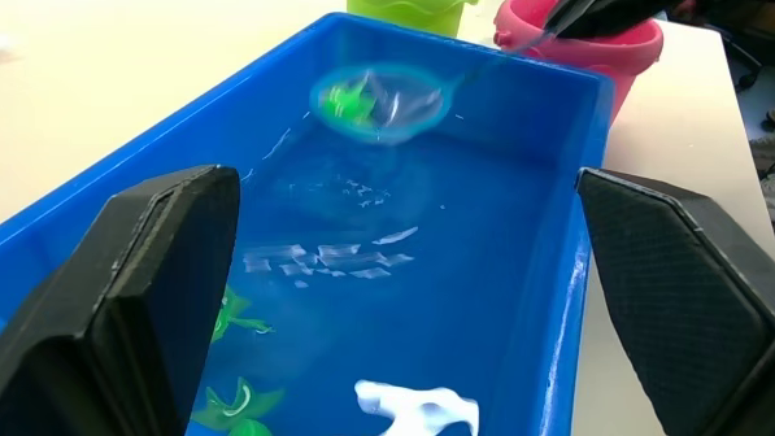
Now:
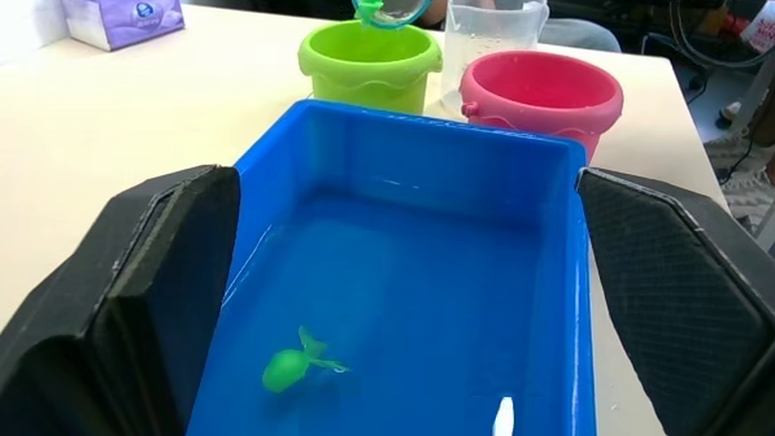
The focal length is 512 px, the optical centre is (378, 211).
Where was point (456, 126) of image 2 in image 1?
[486, 51]
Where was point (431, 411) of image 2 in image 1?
[424, 313]
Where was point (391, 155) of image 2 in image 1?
[417, 76]
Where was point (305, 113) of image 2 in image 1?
[336, 24]
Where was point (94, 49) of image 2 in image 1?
out of view
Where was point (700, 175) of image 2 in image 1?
[733, 143]
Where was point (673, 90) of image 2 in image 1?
[718, 61]
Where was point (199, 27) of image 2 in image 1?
out of view
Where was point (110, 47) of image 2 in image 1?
out of view
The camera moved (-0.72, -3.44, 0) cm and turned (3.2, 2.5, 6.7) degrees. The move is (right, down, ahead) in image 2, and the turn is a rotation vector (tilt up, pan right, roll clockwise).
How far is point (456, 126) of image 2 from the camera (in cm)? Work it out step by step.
In image 1: (486, 51)
Lens distortion: small
Corrected for the turn = (486, 51) rotated by (-3.2, -2.5, -6.7) degrees = (444, 73)
Disparity in y = 73 − 126 = -53 px
Pixels from centre = 73 − 211 = -138 px
Depth = (focal length × move down − pixels from centre × move ahead) ÷ disparity = (512 × (-3.44) − (-138) × 0) ÷ (-53) = (-1761.28 − 0) ÷ (-53) = -1761.28 ÷ (-53) = 33.2 cm
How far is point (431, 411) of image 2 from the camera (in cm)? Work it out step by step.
In image 1: (424, 313)
Lens distortion: small
Corrected for the turn = (424, 313) rotated by (-3.2, -2.5, -6.7) degrees = (415, 338)
Disparity in y = 338 − 411 = -73 px
Pixels from centre = 338 − 211 = 127 px
Depth = (focal length × move down − pixels from centre × move ahead) ÷ disparity = (512 × (-3.44) − 127 × 0) ÷ (-73) = (-1761.28 − 0) ÷ (-73) = -1761.28 ÷ (-73) = 24.1 cm
